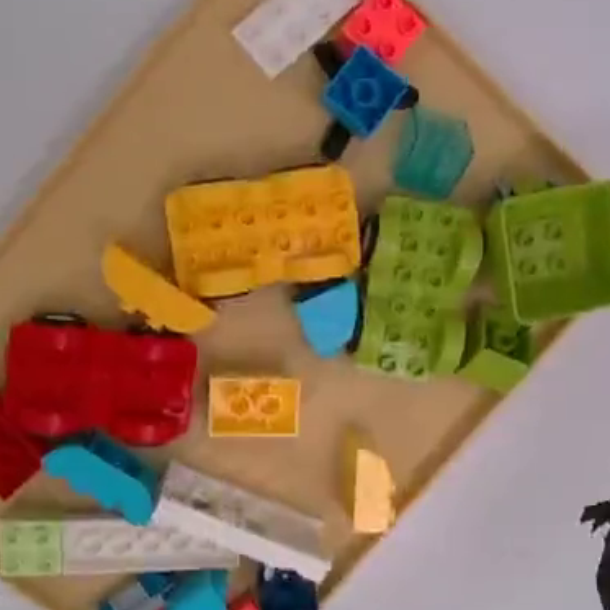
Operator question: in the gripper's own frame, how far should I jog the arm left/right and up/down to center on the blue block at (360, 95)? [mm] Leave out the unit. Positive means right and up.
35, 34

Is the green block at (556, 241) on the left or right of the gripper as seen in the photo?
right

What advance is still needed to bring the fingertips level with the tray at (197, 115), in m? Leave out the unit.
0.28

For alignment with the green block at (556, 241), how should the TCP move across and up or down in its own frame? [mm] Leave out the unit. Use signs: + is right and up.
141, -37

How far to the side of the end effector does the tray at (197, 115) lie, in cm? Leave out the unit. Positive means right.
-5

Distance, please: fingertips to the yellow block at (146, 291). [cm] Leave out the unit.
24

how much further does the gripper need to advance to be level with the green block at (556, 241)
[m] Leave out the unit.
0.25

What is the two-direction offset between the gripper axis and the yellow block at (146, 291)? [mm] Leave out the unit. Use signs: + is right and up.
-70, -52

